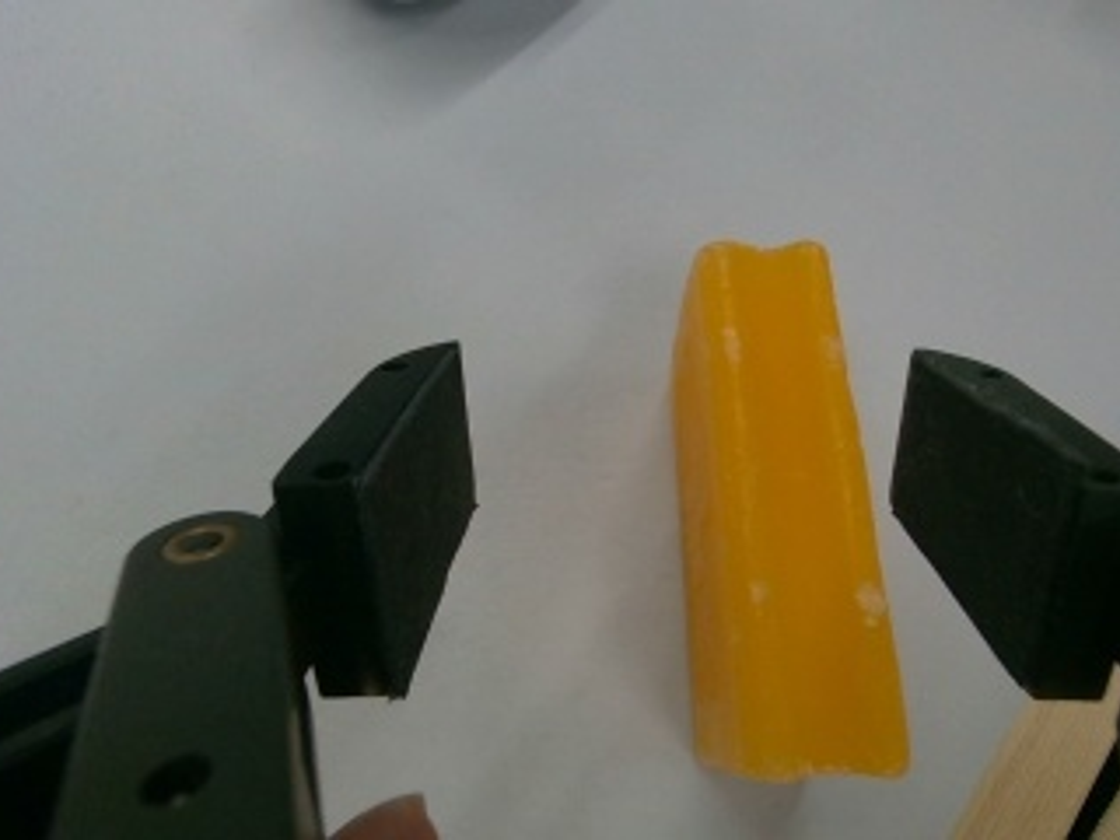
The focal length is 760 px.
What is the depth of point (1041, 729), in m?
0.194
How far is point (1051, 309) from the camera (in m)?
0.246
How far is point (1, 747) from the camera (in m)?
0.063
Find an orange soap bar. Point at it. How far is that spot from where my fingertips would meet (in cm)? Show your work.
Where the fingertips would meet: at (701, 434), depth ~ 11.2 cm
Orange soap bar: at (796, 677), depth ~ 12.9 cm
Ahead = object depth - fingertip depth = 12.9 - 11.2 = 1.7 cm
Right of the fingertips ~ 1.8 cm
Down from the fingertips ~ 4.2 cm
Distance = sqrt(ahead**2 + right**2 + down**2) = sqrt(1.7**2 + 1.8**2 + 4.2**2) = 4.9 cm
